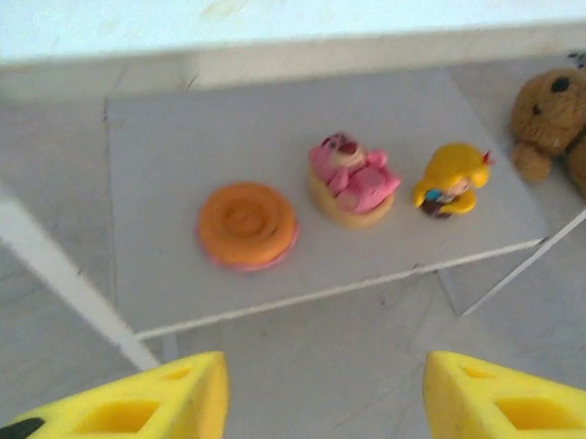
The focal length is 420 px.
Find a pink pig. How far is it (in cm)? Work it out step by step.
Pixel: (355, 174)
Edges: (331, 136), (379, 204)
Size in the image = sqrt((379 - 331)^2 + (204 - 136)^2) = 83 px
Physical size: about 5.4 cm
Depth = focal length * physical size / size in the image = 420 * 5.4 / 83 = 27.3 cm
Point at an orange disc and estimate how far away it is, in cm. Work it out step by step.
Pixel: (247, 219)
Edges: (197, 224), (295, 224)
Size in the image = 295 - 197 = 98 px
Physical size: about 5.7 cm
Depth = focal length * physical size / size in the image = 420 * 5.7 / 98 = 24.4 cm
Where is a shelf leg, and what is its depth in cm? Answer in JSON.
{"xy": [13, 224], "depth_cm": 11.8}
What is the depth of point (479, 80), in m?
0.644
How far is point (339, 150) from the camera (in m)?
0.260
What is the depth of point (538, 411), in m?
0.069
